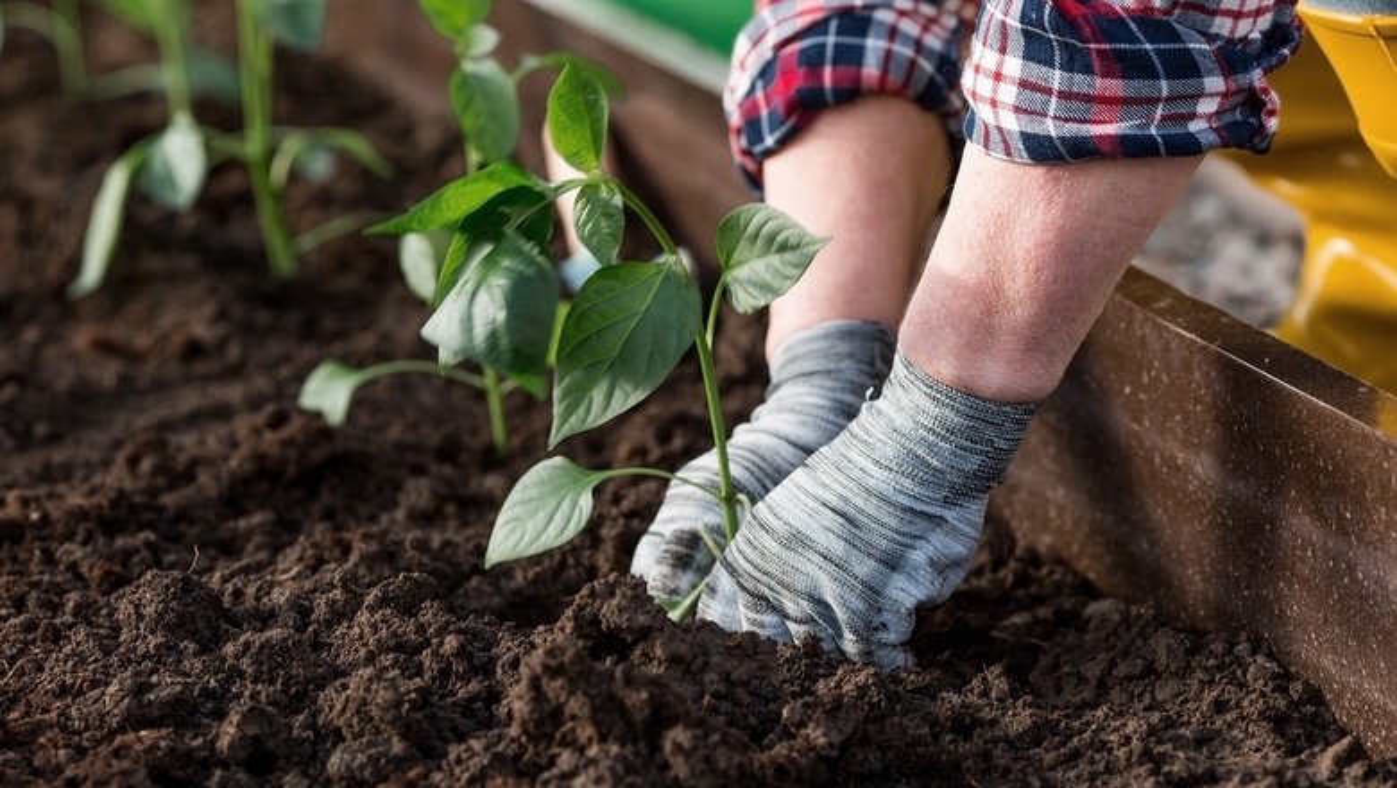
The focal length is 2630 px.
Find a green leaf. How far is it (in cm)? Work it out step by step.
Pixel: (620, 342)
Edges: (548, 445), (674, 267)
Apparent size = sqrt((674 - 548)**2 + (445 - 267)**2) = 218 px
Real size ~ 10.0 cm
Depth = focal length * real size / apparent size = 2630 * 10.0 / 218 = 120.6 cm
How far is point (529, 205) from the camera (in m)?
1.25
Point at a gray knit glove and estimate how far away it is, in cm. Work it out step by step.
Pixel: (871, 522)
Edges: (728, 629), (1032, 403)
Apparent size = sqrt((1032 - 728)**2 + (629 - 403)**2) = 379 px
Real size ~ 18.3 cm
Depth = focal length * real size / apparent size = 2630 * 18.3 / 379 = 127.0 cm
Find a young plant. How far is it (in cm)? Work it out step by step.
Pixel: (608, 312)
Edges: (586, 70), (672, 613)
Apparent size = sqrt((672 - 586)**2 + (613 - 70)**2) = 550 px
Real size ~ 25.5 cm
Depth = focal length * real size / apparent size = 2630 * 25.5 / 550 = 121.9 cm
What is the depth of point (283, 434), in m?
1.53
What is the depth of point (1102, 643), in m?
1.35
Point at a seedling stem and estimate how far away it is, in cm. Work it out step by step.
Pixel: (702, 364)
Edges: (624, 185), (735, 536)
Apparent size = sqrt((735 - 624)**2 + (536 - 185)**2) = 368 px
Real size ~ 17.4 cm
Depth = focal length * real size / apparent size = 2630 * 17.4 / 368 = 124.4 cm
